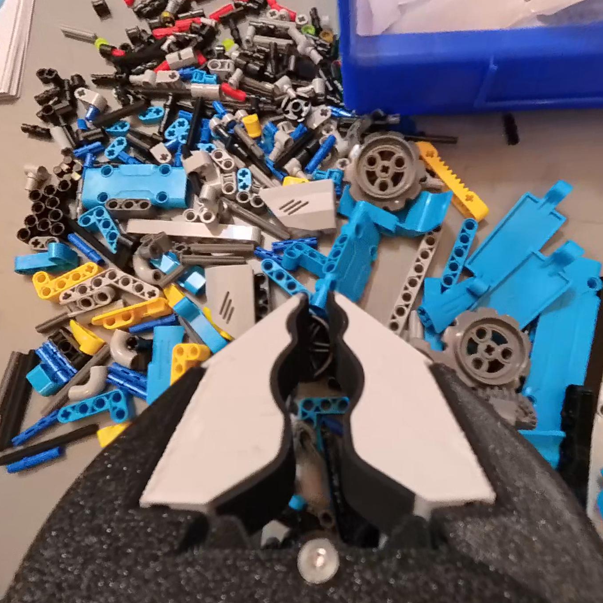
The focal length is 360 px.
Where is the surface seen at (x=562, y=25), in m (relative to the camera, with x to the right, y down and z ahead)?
(0.111, -0.115, 0.155)

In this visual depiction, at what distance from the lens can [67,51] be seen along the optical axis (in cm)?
24.7

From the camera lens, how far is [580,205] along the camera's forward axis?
184 millimetres

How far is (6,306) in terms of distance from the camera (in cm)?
19.8

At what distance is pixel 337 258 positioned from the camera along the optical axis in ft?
0.518

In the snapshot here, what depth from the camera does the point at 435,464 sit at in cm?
6.5

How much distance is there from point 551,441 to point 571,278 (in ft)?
0.261

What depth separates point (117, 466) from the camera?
0.226 feet

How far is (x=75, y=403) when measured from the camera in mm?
179

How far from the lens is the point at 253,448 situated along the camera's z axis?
0.232 ft

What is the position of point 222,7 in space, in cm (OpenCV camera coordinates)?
(-4.8, -18.2, 24.7)

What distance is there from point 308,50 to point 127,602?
0.255 m

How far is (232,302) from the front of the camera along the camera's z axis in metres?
0.173

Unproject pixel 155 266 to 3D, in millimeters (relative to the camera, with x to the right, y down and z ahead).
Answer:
(-74, -16, 192)

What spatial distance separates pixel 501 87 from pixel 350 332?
14.7cm

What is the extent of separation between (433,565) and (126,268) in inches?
7.50
